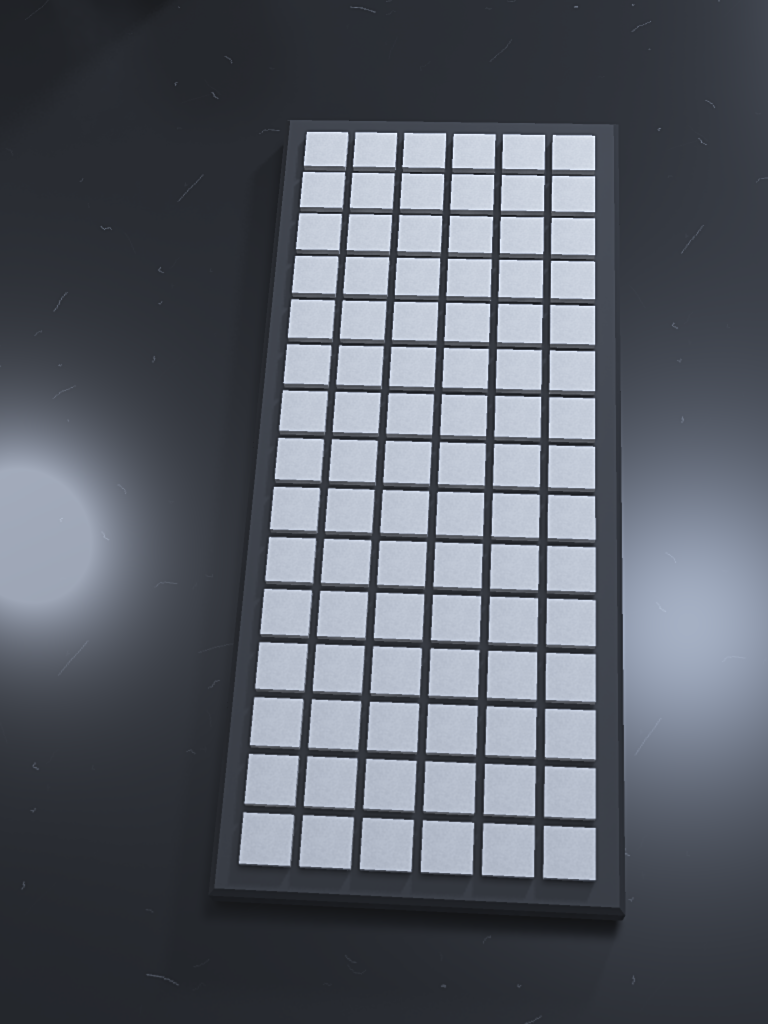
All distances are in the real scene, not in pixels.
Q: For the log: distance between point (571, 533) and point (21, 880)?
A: 21.5 cm
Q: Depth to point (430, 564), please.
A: 51.4 cm
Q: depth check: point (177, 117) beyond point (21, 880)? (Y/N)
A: Y
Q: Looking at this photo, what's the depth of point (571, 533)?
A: 51.3 cm
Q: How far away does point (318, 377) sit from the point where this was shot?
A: 54.3 cm
